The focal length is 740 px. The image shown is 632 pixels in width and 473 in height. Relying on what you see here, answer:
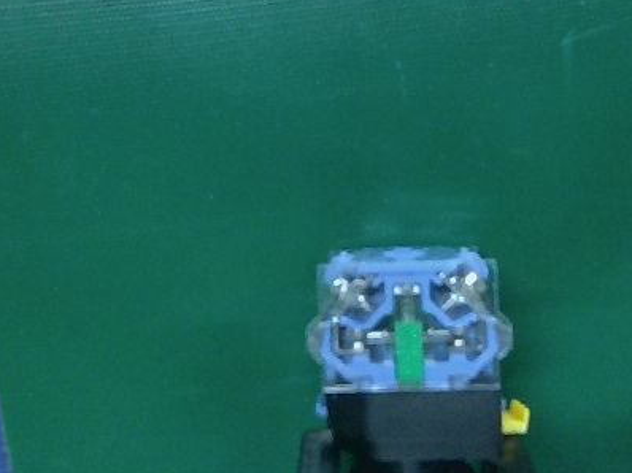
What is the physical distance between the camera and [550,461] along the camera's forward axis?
6.48 inches

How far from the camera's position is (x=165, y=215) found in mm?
161

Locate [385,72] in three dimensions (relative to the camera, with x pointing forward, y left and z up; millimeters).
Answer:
(154, -15, 35)

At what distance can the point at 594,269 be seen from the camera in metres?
0.157

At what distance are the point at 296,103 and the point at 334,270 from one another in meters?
0.037

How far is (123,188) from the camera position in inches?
6.33

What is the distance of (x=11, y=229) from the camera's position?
163 mm

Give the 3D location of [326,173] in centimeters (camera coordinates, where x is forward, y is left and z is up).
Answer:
(15.8, -0.2, 1.3)

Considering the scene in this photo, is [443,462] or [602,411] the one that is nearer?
[443,462]

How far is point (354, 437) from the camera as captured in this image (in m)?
0.140

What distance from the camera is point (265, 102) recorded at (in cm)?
15.6

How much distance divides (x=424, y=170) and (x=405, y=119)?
12mm

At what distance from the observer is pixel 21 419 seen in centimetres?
17.0

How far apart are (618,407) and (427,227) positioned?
0.058m

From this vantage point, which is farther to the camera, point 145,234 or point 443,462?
point 145,234

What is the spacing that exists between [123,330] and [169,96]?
52 mm

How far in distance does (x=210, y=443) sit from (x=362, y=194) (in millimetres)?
66

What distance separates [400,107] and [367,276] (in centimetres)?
3.7

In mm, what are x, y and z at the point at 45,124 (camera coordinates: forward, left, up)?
(159, 57, 24)

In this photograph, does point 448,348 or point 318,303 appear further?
point 318,303

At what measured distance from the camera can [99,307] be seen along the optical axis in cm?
16.5
